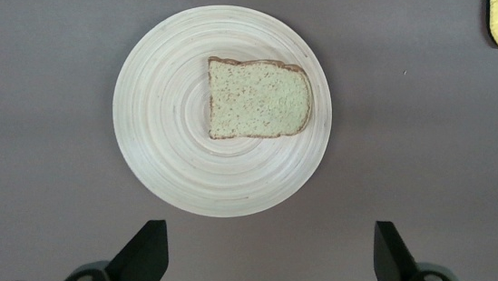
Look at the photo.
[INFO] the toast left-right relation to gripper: left
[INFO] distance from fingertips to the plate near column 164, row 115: 38.4 centimetres
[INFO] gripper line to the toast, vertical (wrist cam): up: 4.7 centimetres
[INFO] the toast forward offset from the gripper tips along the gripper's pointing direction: 33.5 centimetres
